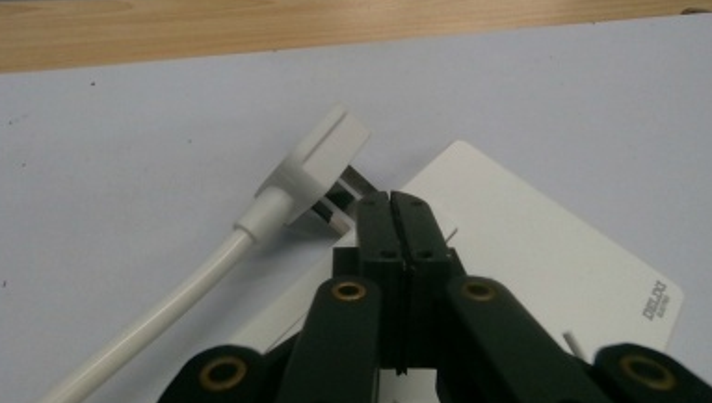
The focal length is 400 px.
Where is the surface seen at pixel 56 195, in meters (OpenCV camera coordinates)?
(-0.106, -0.002, 0.140)

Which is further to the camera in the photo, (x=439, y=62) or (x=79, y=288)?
(x=439, y=62)

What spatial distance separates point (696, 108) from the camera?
0.22 m

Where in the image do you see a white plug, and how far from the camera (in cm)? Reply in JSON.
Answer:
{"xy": [315, 162], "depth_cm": 11.9}

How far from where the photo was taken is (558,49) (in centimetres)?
23.4

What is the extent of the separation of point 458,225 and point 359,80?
0.10 meters

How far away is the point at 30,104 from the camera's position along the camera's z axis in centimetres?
16.2

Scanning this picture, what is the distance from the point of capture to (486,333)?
0.06m

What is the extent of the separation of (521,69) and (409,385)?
19.3 centimetres

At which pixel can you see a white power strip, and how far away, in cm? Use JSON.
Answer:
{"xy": [551, 260], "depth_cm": 12.1}

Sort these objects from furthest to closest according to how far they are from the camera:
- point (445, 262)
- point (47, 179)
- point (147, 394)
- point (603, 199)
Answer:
point (603, 199) → point (47, 179) → point (147, 394) → point (445, 262)

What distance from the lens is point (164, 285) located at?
0.13m

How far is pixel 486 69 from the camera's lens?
214 mm

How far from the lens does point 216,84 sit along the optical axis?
183 millimetres

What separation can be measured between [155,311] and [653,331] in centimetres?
13.4

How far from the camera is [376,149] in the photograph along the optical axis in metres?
0.17

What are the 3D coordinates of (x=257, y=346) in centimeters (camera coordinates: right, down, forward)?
(-2.0, 2.9, 8.0)

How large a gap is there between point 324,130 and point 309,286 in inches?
2.09

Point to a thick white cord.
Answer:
[158, 316]

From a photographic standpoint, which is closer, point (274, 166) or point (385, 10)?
point (274, 166)
